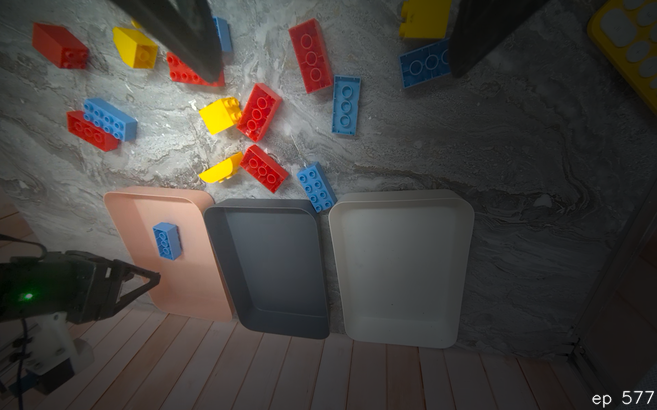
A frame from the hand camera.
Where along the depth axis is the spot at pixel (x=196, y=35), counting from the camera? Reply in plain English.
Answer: From the lens, the spot at pixel (x=196, y=35) is about 7.8 centimetres away.
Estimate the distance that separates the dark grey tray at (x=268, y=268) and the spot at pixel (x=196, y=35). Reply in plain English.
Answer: Between the dark grey tray at (x=268, y=268) and the spot at pixel (x=196, y=35), the distance is 40.9 centimetres.
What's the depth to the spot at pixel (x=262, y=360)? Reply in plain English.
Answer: The range from the camera to the spot at pixel (x=262, y=360) is 49.5 centimetres.
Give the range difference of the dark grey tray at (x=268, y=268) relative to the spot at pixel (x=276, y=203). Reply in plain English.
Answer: Subtracting the depth of the spot at pixel (x=276, y=203) from that of the dark grey tray at (x=268, y=268) gives 8.5 centimetres.
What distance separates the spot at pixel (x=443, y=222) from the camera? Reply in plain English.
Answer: Relative to the camera, the spot at pixel (x=443, y=222) sits at a depth of 33.8 centimetres.
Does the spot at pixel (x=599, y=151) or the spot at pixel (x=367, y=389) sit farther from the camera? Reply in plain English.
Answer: Looking at the spot at pixel (x=599, y=151) and the spot at pixel (x=367, y=389), the one further back is the spot at pixel (x=367, y=389).
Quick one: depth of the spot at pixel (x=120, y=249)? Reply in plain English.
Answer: The camera's distance to the spot at pixel (x=120, y=249) comes out to 50.0 centimetres.
